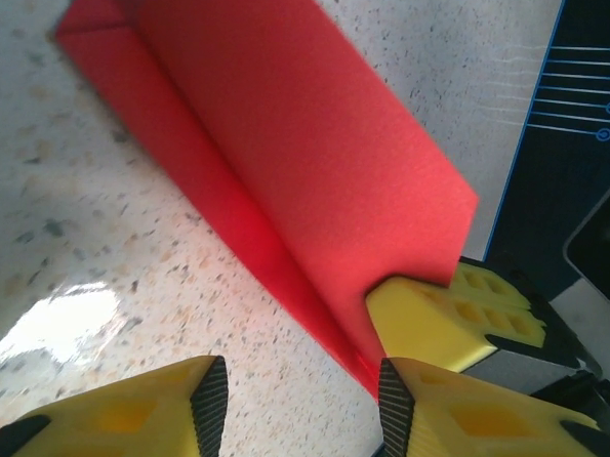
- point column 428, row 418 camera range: 64 mm.
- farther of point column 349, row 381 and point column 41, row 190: Point column 349, row 381.
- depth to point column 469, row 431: 72 mm.
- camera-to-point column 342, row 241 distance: 128 mm.
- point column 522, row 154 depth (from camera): 614 mm.
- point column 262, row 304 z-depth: 168 mm.
